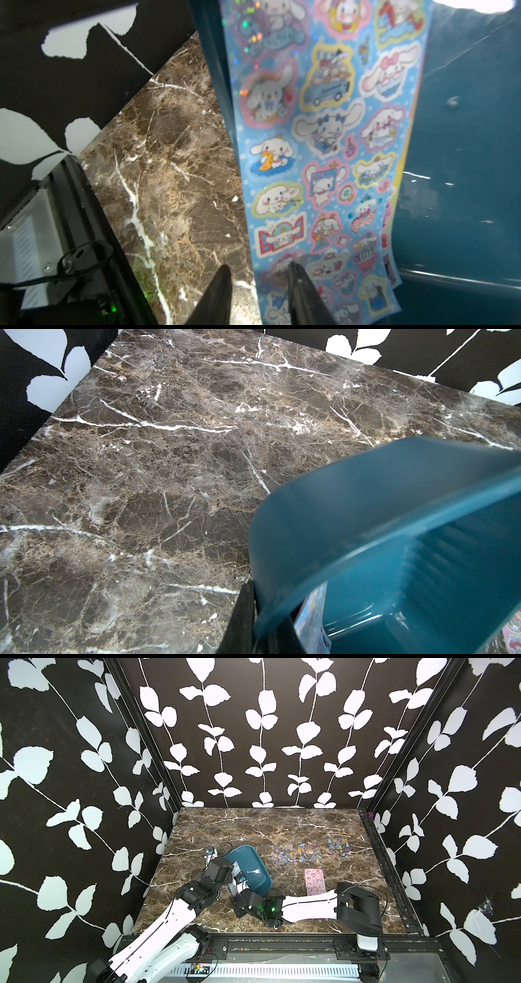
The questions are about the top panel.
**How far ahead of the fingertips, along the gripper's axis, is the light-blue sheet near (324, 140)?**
0.9 centimetres.

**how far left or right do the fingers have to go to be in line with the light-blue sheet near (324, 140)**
Right 2.7 centimetres.

